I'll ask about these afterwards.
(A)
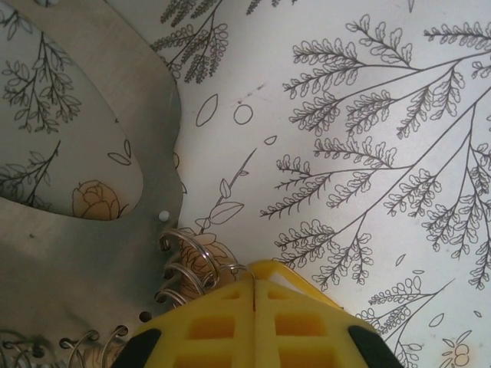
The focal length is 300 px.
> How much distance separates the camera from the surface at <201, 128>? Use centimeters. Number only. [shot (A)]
9.4
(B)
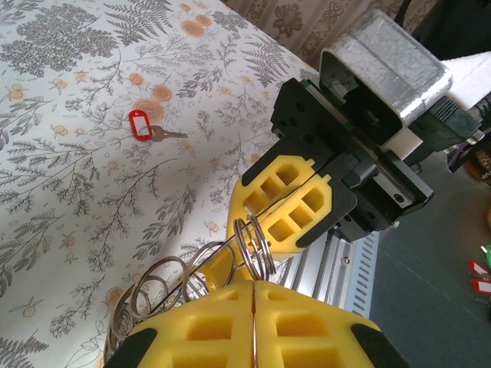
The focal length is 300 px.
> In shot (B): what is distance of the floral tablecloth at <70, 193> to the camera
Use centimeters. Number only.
30.5
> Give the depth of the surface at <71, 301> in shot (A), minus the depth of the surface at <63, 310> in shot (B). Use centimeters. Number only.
-15.5
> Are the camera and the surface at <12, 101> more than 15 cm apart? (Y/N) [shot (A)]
N
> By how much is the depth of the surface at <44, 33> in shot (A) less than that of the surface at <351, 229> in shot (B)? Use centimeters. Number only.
11.0
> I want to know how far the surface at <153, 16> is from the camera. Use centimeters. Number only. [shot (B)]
49.1
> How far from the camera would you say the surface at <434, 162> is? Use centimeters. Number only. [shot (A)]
9.6
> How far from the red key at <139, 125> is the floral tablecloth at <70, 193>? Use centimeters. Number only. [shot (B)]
11.9
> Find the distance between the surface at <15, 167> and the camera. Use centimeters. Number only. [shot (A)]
9.6
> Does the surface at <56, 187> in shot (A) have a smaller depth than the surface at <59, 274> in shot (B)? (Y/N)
Y
